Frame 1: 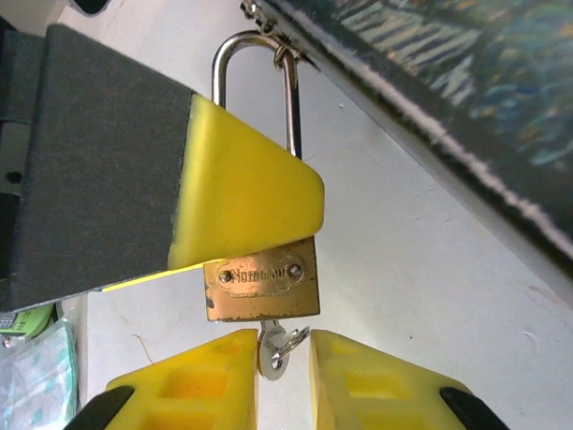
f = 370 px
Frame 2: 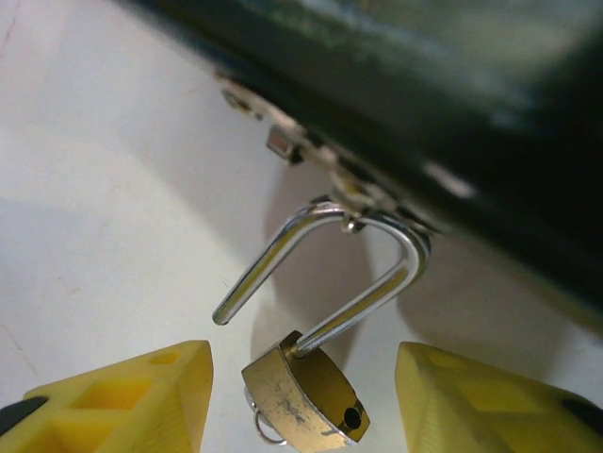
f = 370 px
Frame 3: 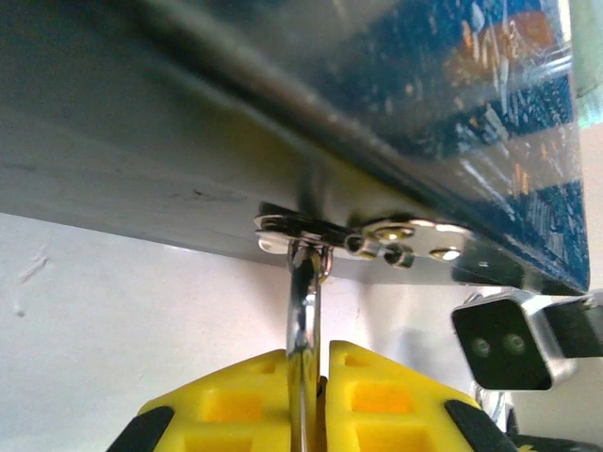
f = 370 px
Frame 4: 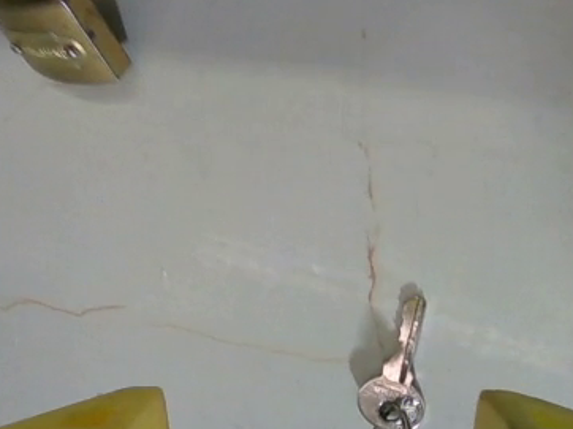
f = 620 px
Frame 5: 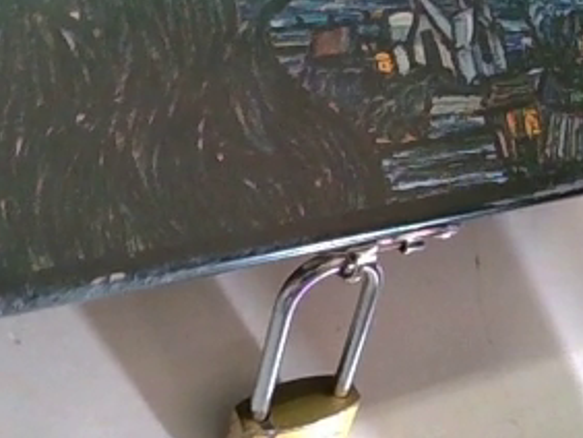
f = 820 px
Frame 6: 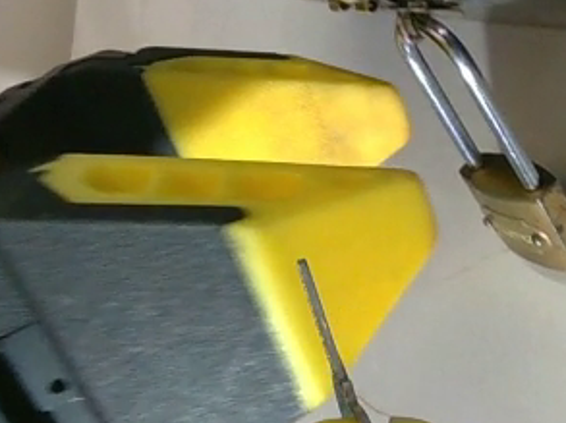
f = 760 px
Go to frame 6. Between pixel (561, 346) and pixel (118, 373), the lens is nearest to pixel (118, 373).
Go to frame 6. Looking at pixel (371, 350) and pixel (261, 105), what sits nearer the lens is pixel (261, 105).
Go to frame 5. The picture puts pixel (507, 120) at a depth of 14.4cm.
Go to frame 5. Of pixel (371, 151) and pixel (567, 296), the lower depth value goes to pixel (371, 151).
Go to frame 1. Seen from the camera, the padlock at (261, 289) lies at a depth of 9.4cm.
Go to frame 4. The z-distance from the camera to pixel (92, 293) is 18.5cm.
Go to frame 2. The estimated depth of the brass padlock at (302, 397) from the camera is 9.0cm.
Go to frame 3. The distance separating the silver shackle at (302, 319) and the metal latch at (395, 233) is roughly 2.3cm.
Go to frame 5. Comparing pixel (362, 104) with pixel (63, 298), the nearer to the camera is pixel (63, 298).
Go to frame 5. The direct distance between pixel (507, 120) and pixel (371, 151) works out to 3.0cm.
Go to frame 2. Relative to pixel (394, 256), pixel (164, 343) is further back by 4.2cm.
